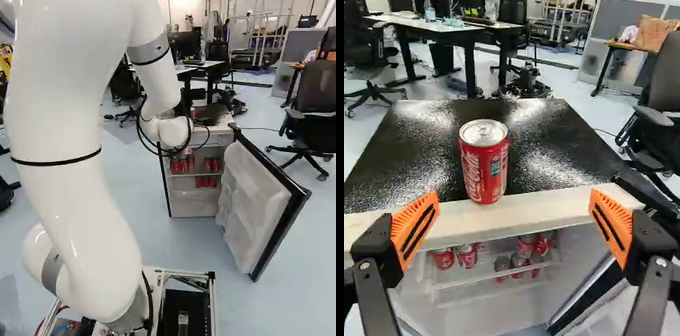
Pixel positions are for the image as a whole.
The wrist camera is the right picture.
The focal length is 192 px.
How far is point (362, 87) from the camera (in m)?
2.417
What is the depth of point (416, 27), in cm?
153.2
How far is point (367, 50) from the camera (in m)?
1.579
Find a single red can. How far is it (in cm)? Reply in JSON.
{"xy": [483, 163], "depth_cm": 21.6}
